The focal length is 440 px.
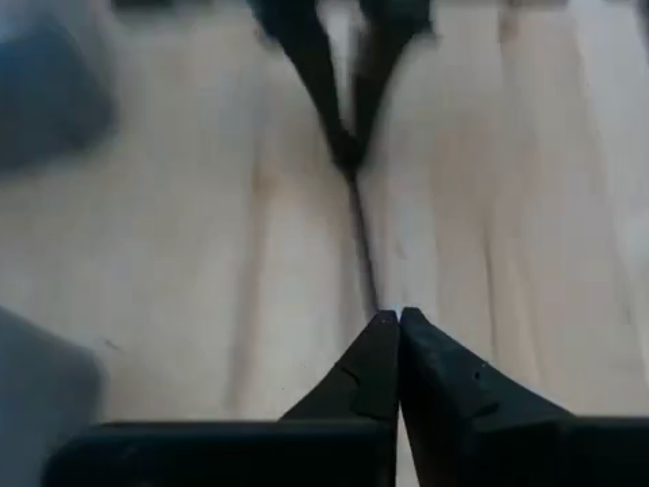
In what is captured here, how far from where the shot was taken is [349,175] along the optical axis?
209 millimetres

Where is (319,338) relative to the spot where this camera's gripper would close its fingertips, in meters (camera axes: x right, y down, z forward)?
(-0.019, 0.020, 0.076)

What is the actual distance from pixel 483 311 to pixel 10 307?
0.20 meters

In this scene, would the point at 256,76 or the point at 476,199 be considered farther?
the point at 256,76

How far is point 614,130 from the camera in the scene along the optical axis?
208mm

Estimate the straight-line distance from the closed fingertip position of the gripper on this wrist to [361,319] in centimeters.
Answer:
7.9

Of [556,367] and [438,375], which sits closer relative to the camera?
[438,375]

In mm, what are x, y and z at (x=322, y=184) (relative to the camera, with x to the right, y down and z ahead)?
(-1, -28, 207)

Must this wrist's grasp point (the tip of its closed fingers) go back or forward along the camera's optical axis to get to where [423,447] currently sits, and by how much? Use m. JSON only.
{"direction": "back", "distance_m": 0.031}

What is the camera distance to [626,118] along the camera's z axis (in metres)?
0.21

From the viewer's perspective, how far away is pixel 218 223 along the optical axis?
0.20 m

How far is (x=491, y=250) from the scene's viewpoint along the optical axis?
19.2 centimetres

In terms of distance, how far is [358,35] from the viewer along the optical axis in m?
0.19

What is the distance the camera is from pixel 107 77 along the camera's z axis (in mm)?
232

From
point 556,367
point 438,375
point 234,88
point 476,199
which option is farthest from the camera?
point 234,88

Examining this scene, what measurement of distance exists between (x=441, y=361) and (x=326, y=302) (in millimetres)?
117

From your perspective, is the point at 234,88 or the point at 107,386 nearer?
the point at 107,386

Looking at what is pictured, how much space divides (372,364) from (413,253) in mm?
125

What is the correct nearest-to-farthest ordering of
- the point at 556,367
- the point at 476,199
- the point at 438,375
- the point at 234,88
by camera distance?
the point at 438,375 < the point at 556,367 < the point at 476,199 < the point at 234,88

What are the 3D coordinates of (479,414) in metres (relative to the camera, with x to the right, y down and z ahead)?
(0.021, 0.023, 0.057)

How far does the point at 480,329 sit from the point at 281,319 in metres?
0.08

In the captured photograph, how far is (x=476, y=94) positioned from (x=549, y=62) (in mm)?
45

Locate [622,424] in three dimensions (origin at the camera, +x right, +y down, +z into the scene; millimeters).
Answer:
(24, 15, 33)

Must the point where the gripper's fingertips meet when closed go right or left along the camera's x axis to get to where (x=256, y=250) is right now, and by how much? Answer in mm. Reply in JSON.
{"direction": "left", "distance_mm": 47}

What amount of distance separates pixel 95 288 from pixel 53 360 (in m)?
0.03

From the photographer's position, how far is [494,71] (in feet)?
0.73

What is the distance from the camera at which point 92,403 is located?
0.18m
